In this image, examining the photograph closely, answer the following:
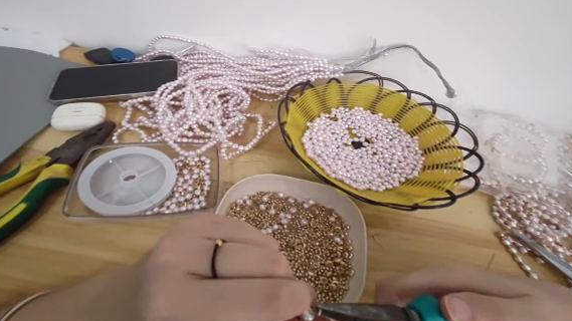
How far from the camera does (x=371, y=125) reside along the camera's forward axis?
0.394m

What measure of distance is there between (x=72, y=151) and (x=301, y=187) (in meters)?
0.232

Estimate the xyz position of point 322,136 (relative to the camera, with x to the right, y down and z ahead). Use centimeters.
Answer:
(4.2, -3.8, 36.8)

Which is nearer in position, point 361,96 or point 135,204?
point 135,204

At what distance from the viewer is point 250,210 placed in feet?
1.067

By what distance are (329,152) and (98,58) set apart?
1.127 feet

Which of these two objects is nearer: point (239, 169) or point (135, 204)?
point (135, 204)

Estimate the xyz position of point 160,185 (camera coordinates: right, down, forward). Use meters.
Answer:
(-0.119, 0.028, 0.317)

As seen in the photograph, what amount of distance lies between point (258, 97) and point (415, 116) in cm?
20.3

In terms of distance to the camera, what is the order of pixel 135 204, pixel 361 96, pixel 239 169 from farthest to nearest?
1. pixel 361 96
2. pixel 239 169
3. pixel 135 204

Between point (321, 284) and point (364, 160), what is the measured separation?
5.95 inches

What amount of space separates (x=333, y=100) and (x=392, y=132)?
0.088 meters

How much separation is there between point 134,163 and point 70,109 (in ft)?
0.379

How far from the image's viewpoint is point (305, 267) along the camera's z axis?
0.310 meters

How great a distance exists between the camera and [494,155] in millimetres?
402

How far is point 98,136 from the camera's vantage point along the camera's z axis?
324mm

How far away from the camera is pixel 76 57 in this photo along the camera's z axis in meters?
0.399

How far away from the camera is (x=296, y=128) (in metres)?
0.347

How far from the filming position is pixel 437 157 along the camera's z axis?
0.369m

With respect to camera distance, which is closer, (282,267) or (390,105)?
(282,267)

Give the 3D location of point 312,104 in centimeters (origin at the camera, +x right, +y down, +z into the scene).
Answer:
(3.3, -9.1, 38.0)

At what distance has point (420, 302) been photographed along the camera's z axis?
8.33 inches

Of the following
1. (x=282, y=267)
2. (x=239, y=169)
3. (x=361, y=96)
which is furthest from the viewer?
(x=361, y=96)
